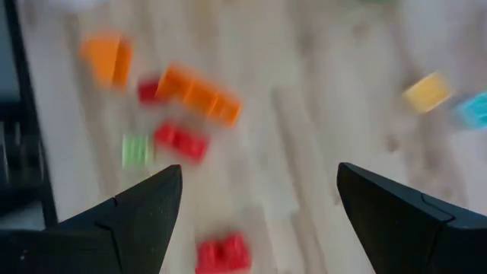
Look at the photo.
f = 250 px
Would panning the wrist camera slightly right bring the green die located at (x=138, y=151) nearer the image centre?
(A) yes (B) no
(B) no
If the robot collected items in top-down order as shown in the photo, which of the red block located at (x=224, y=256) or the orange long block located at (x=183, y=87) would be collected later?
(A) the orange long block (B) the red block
(B) the red block
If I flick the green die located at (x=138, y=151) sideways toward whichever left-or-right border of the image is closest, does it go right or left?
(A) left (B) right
(A) left
